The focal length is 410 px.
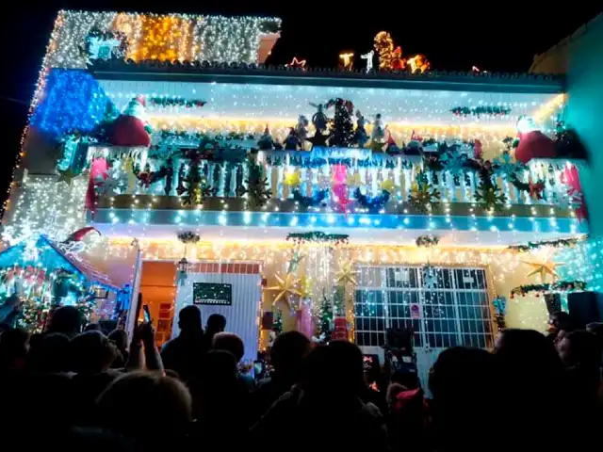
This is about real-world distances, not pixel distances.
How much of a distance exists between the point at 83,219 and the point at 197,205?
3551 millimetres

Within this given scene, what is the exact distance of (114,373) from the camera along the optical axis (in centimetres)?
312

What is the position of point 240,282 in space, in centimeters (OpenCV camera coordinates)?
(-165, 153, 1128)

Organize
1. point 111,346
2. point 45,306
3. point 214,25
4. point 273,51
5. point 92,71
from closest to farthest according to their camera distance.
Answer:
point 111,346
point 45,306
point 92,71
point 214,25
point 273,51

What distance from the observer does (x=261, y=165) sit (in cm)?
1055

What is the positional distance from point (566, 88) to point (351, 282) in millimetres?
7903

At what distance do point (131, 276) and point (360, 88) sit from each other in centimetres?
799

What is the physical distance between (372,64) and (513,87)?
3.98m

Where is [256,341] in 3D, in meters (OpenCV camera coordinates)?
(-1.17, 3.03, 10.87)

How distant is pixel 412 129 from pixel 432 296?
16.8 ft

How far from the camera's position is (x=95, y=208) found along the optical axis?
10.0 meters

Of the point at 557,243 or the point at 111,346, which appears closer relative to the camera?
the point at 111,346

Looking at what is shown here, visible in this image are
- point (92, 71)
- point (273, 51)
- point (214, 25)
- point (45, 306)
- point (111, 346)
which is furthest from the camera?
point (273, 51)

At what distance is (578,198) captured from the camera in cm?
1046

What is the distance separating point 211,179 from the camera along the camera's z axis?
10501 millimetres

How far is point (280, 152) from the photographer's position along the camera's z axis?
1052 centimetres

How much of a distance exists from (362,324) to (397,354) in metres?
2.56

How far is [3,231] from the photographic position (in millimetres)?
11049

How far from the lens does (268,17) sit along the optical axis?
14337 mm

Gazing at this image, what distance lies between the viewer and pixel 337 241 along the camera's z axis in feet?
36.2

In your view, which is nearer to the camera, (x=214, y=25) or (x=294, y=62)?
(x=294, y=62)

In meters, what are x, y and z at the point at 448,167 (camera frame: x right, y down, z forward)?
(3.74, -1.50, 10.55)
